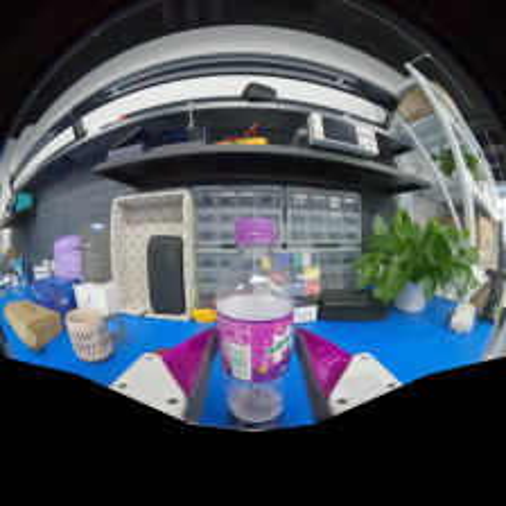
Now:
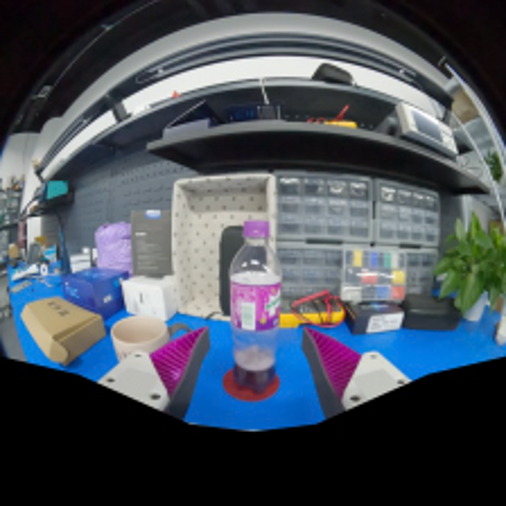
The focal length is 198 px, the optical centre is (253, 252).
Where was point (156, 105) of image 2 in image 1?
[106, 126]
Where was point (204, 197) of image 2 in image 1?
[136, 212]
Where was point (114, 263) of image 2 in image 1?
[68, 271]
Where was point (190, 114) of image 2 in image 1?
[129, 138]
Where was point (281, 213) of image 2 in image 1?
[197, 223]
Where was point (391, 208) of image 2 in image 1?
[303, 212]
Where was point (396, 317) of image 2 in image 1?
[310, 310]
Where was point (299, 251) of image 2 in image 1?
[214, 256]
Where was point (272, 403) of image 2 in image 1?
hidden
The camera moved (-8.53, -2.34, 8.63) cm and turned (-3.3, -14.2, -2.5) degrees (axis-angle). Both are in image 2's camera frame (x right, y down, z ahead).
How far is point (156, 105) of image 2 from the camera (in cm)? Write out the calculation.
In image 1: (106, 126)
Lens distortion: too large to triangulate
Estimated depth ≈ 49.1 cm
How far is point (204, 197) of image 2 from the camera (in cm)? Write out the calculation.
In image 1: (136, 212)
Lens distortion: too large to triangulate
Estimated depth ≈ 51.4 cm
